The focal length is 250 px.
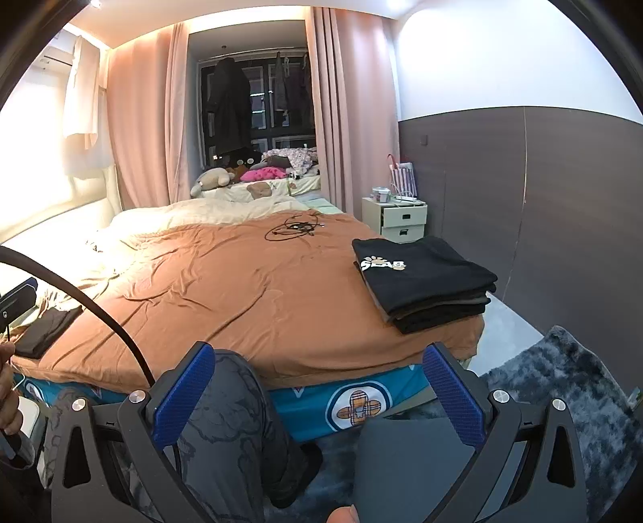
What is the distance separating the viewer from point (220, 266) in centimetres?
88.0

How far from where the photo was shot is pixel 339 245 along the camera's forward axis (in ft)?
3.386

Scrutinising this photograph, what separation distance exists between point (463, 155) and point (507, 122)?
51.9cm

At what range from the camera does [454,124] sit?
1562 millimetres

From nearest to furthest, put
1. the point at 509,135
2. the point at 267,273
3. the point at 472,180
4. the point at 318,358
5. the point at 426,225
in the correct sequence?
the point at 318,358, the point at 267,273, the point at 509,135, the point at 472,180, the point at 426,225

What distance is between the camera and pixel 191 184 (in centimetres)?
190.1

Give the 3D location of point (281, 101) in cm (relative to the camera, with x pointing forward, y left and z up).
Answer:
(220.3, 41.3, 182.0)

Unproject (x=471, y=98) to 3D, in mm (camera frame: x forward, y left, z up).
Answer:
(1313, -1193, 1354)

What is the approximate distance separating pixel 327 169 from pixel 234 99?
1228 mm

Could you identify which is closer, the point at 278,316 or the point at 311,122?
the point at 278,316

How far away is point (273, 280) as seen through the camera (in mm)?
742

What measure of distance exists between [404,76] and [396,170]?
1067 mm

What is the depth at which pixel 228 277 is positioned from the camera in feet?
2.530

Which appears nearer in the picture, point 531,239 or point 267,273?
point 267,273

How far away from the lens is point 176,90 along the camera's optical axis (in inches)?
56.62

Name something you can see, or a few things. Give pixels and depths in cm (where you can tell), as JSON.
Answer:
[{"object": "orange bedspread", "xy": [225, 282], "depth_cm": 74.2}, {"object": "tangled cable", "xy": [295, 229]}]

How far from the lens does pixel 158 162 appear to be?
1.637m

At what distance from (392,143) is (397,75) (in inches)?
31.59
